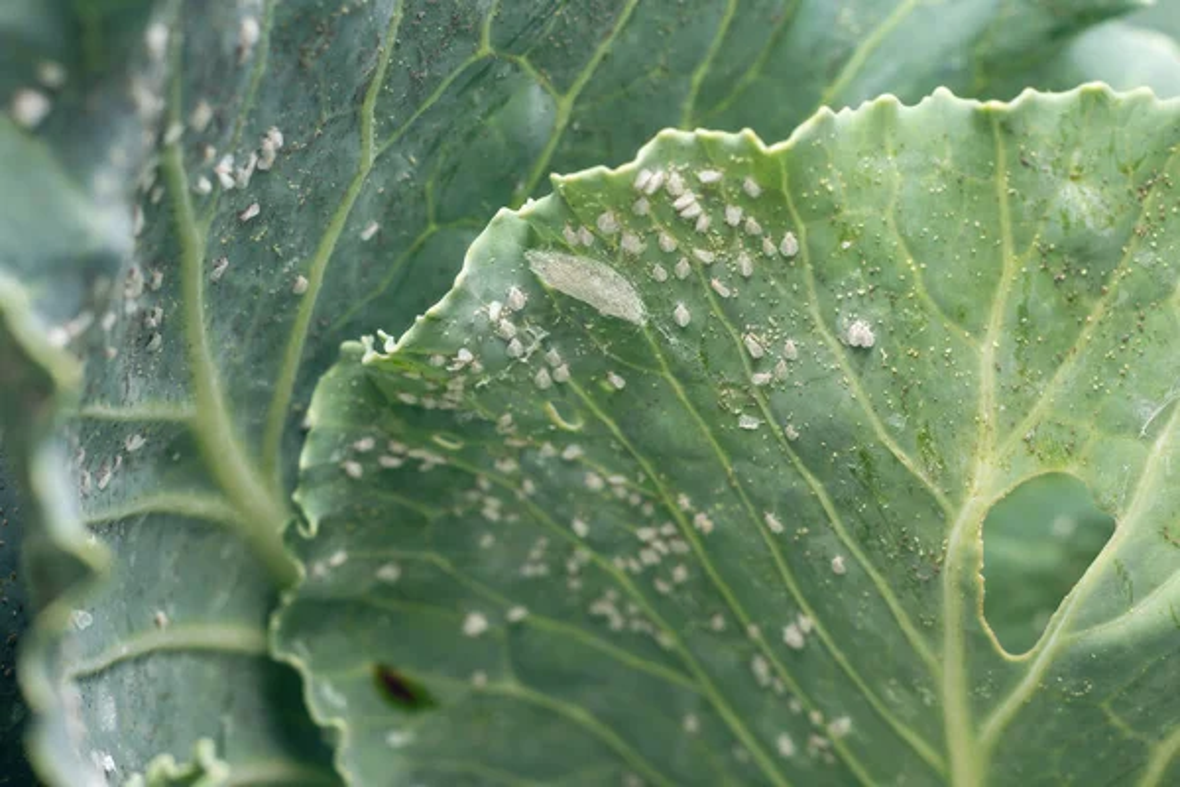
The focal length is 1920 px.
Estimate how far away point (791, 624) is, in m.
0.10
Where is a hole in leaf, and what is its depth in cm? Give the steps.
Location: (1037, 553)
Edge pixels: (1000, 642), (1072, 477)
Size in pixels = √((1072 − 1000)² + (642 − 477)²) = 180 px
Physical size ≈ 1.2 cm
Depth = focal length × physical size ÷ size in pixels = 1920 × 1.2 ÷ 180 = 12.8 cm
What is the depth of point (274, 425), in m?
0.11
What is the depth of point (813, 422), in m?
0.10
